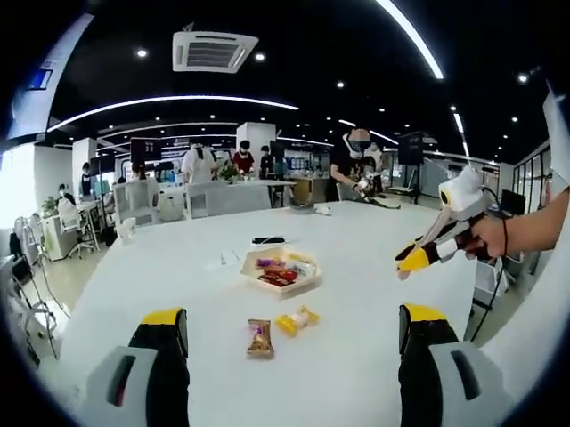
Measured from the camera, the point at 325,213 is 110.3 cm away.
The depth at the point at 306,339 is 28.0 cm.
The point at 420,244 lies at roughly 24.7 cm from the camera.
Between the point at 349,194 and the point at 146,153, the one that comes first in depth is the point at 349,194.
Between the point at 234,256 and the point at 371,368, the lens is nearest to the point at 371,368.
The direct distance between the point at 371,368 and the point at 349,194 works out to 165.6 cm.
The actual distance between the point at 146,153 and the point at 325,213 is close to 262.4 cm.
